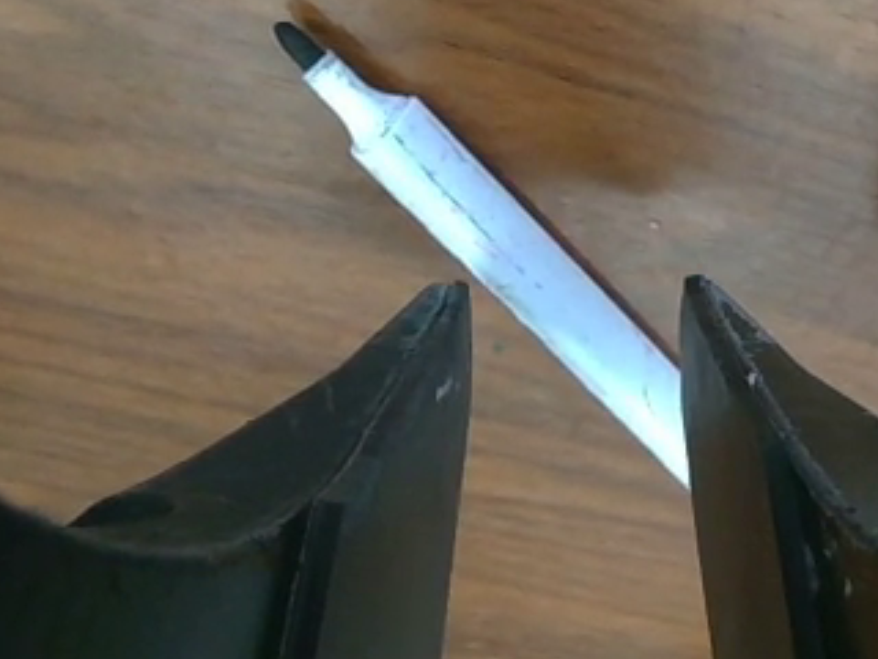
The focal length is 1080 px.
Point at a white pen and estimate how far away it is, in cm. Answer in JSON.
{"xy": [404, 146], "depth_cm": 15.5}
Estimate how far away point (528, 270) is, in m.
0.167
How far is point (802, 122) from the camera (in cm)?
16.5
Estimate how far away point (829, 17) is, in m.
0.157
